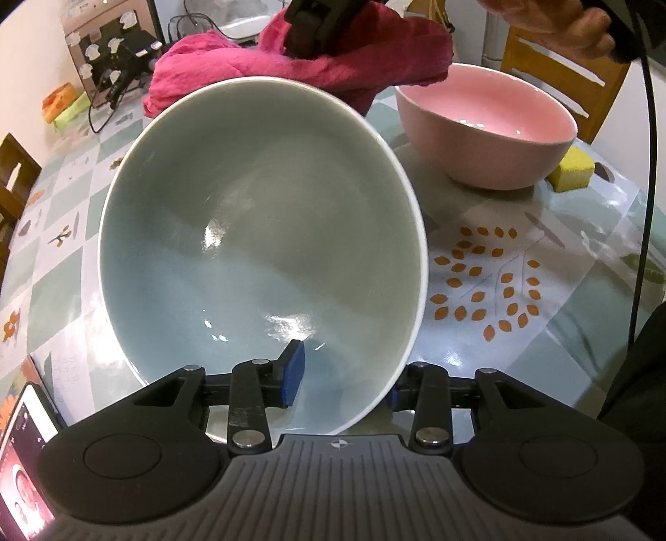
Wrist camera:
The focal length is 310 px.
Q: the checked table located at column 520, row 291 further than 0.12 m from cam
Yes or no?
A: yes
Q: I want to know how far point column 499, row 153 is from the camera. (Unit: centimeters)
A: It's 17.6 cm away.
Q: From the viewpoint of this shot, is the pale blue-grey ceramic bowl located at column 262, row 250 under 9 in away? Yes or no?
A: yes
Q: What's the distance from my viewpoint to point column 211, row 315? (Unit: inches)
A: I'd say 6.5 in.
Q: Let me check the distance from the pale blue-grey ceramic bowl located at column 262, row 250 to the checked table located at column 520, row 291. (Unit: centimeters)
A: Approximately 17.0 cm.
